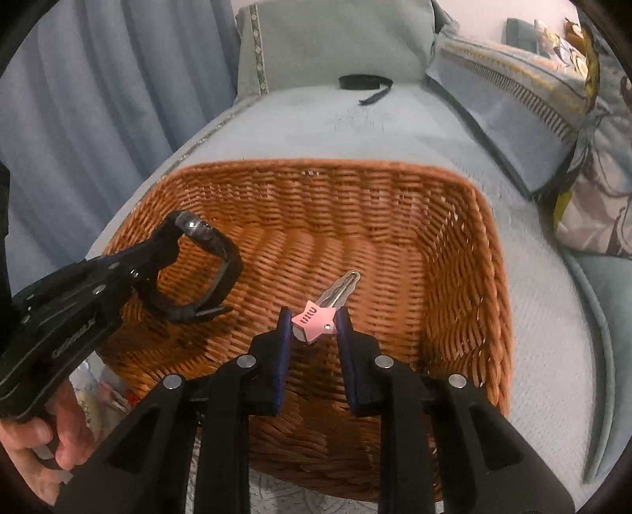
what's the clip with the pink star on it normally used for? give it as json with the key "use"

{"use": "holding hair in place"}

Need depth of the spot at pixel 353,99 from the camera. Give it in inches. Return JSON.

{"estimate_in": 20.8}

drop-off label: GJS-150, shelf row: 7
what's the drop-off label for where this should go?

it's GJS-150

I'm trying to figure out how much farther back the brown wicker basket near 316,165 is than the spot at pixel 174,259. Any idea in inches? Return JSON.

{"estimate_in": 1.5}

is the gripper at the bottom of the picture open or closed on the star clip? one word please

closed

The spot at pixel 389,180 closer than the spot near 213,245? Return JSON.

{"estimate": false}

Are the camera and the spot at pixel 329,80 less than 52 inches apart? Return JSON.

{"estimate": true}

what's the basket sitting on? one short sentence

it's sitting on a padded seat with a pale grey-blue cover.

